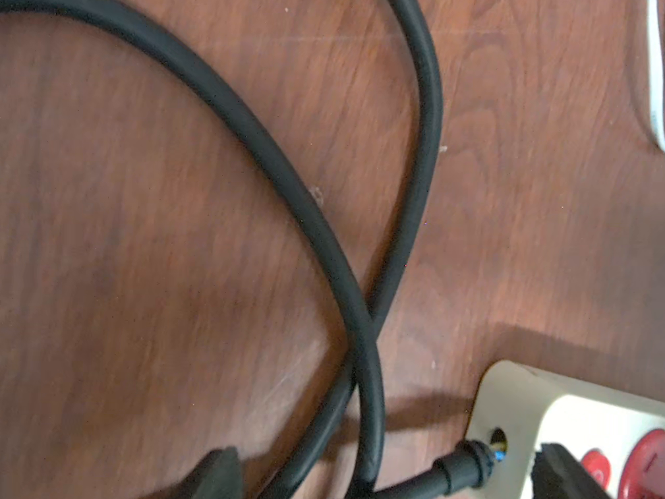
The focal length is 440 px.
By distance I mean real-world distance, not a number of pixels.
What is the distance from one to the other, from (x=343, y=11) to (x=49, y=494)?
12.5cm

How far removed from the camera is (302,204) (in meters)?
0.112

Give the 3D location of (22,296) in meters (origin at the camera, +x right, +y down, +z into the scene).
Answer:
(-0.062, 0.008, 0.100)

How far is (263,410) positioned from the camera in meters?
0.124

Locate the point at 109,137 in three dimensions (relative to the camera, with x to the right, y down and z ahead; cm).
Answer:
(-4.7, -2.3, 10.0)

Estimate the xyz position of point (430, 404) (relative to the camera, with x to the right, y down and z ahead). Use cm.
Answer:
(3.2, 4.6, 14.4)

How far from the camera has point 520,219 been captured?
0.479 ft

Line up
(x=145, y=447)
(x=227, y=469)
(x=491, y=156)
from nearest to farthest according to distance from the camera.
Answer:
(x=227, y=469)
(x=145, y=447)
(x=491, y=156)

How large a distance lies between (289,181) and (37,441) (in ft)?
0.242

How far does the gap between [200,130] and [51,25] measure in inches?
1.28

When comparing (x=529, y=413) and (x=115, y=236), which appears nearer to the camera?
(x=115, y=236)

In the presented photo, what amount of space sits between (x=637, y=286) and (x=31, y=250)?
20.8cm

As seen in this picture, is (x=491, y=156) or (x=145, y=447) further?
(x=491, y=156)

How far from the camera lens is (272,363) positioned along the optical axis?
0.123m

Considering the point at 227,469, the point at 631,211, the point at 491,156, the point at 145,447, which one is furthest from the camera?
the point at 631,211

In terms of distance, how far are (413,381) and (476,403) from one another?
28 millimetres

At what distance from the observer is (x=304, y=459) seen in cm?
12.5

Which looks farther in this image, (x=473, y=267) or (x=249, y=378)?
(x=473, y=267)

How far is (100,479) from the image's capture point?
113 millimetres

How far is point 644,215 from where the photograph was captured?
17.2cm

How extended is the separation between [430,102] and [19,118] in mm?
94

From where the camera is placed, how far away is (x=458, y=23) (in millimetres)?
125

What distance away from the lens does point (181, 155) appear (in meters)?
0.106
